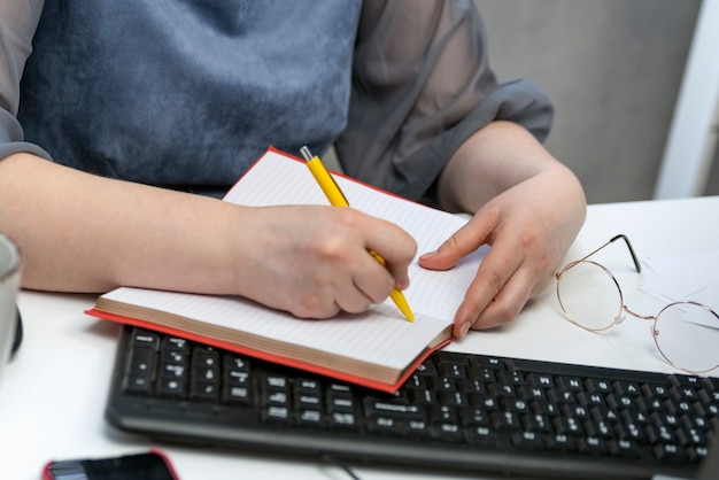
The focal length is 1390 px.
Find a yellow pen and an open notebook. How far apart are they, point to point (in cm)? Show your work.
Yellow pen: pixel (341, 202), depth: about 93.0 cm
Open notebook: pixel (318, 341), depth: about 86.5 cm
Gap in the image plane: about 8.9 cm
Depth gap = 93.0 - 86.5 = 6.5 cm
Distance = sqrt(gap in the image plane^2 + depth gap^2) = sqrt(8.9^2 + 6.5^2) = 11.0 cm
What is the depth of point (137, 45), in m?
1.085
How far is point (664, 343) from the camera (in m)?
0.995
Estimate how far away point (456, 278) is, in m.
1.003
